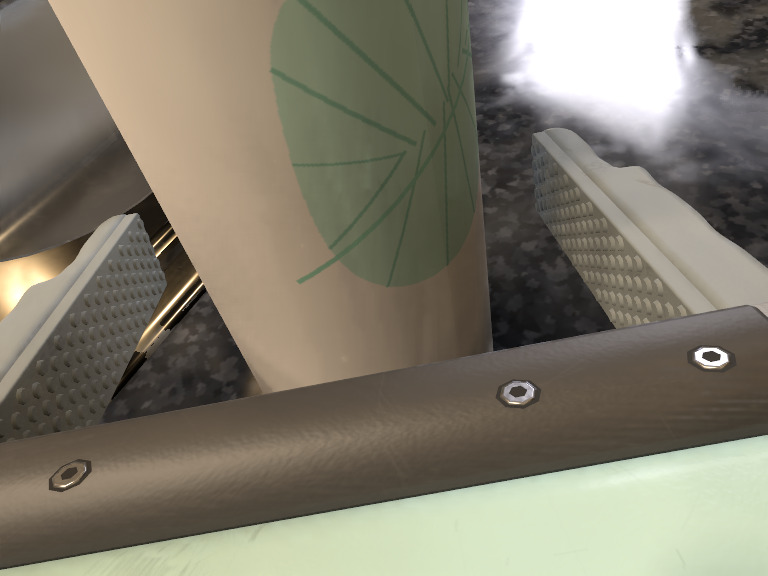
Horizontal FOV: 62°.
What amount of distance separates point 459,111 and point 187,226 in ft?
0.192

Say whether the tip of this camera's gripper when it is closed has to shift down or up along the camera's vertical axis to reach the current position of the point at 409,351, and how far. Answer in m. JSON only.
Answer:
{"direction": "down", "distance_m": 0.037}

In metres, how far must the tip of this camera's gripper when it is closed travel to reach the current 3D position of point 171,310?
0.110

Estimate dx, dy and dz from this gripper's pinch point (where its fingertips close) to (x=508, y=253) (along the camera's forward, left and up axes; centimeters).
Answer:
(7.2, -6.2, -0.8)

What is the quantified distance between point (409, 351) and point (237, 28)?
8.5 cm

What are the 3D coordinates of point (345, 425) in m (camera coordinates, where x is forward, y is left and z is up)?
(0.070, 0.004, -0.015)

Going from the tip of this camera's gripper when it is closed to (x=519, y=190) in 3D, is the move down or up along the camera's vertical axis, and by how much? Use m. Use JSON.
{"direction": "up", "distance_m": 0.021}

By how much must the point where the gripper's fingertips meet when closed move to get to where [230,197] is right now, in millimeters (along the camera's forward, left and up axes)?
(-69, 15, -6)

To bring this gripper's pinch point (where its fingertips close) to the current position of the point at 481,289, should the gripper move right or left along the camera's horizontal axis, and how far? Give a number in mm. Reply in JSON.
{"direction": "right", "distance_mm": 37}

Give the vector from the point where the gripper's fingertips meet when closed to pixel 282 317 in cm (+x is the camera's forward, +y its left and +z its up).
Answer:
(-4.5, 1.0, -2.8)

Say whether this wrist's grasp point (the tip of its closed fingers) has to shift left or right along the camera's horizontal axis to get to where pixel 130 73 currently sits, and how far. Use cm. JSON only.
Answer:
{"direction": "left", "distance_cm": 2.8}

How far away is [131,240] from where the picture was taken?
172 mm

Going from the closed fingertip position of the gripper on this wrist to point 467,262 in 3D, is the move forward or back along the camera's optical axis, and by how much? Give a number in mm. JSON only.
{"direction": "back", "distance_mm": 33}

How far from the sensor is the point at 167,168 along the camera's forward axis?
11.6cm

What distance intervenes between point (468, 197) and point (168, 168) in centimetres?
6.2

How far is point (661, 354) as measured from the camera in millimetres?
70

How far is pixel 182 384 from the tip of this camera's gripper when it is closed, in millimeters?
101

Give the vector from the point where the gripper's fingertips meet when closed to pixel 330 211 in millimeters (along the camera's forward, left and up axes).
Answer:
(-67, -2, -8)

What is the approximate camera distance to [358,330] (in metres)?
0.142

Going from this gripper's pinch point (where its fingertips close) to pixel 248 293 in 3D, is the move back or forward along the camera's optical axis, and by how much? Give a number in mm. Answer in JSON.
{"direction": "back", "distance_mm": 47}
